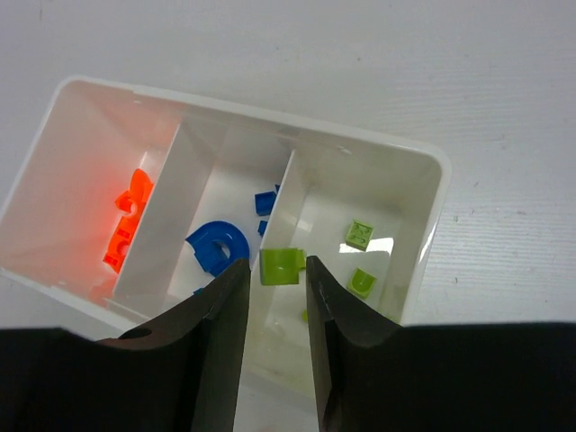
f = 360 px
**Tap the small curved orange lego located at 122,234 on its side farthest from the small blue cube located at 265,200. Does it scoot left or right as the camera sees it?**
Right

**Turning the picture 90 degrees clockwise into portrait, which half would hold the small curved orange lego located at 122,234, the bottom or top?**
Top

